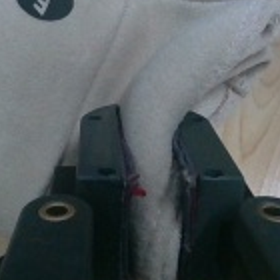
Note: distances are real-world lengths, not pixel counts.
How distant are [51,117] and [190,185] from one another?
0.057 m

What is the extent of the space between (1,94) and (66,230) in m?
0.072

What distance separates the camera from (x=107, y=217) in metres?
0.080

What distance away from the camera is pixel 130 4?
16.1 cm

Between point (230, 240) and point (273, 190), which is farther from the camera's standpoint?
point (273, 190)

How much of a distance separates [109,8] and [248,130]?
107mm

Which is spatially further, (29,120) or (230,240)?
(29,120)

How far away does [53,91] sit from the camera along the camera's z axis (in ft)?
0.428

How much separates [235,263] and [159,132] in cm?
3.4

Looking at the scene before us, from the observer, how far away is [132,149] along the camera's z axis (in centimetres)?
9.8

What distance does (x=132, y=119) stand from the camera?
106mm

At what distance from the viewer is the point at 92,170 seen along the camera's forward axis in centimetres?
8.1

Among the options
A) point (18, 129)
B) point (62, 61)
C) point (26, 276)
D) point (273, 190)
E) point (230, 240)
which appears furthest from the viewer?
point (273, 190)

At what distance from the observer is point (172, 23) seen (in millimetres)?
154

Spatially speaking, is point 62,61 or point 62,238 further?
point 62,61

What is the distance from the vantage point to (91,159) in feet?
0.283

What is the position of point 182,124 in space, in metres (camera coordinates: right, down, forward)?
(0.010, -0.004, 0.104)

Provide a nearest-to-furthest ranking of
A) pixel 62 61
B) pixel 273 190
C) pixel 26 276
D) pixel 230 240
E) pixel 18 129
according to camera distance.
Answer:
pixel 26 276, pixel 230 240, pixel 18 129, pixel 62 61, pixel 273 190

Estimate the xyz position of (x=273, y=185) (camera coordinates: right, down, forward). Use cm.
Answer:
(6.4, 2.2, 21.8)

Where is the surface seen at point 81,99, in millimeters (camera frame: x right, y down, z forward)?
(-18, -12, 130)

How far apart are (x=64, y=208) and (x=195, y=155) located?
0.029m

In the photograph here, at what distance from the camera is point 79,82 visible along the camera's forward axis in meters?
0.135

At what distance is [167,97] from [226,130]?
0.415 feet
